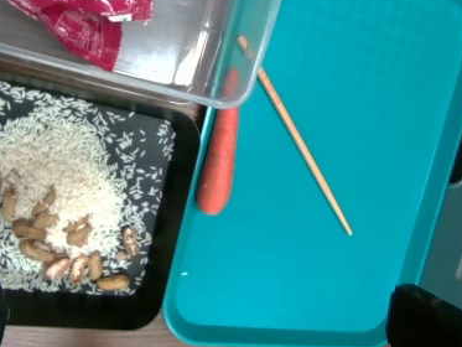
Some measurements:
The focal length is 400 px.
[request] The chopstick: lateral and vertical shift needed to align the TCP in cm?
[reply] 3.3 centimeters to the right, then 1.8 centimeters up
[request] Left or right of the gripper: the carrot?
[reply] right
[request] Give the distance from the end effector fingertips to the teal tray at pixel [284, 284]. In cm, please.
[reply] 35.1 centimeters
[request] How far ahead of the fingertips is the carrot, measured along the gripper's pointing direction in cm?
[reply] 23.1 centimeters
[request] How far in front of the tool tip does the chopstick sit along the approach axis, ignoring sideways offset in cm?
[reply] 24.3 centimeters
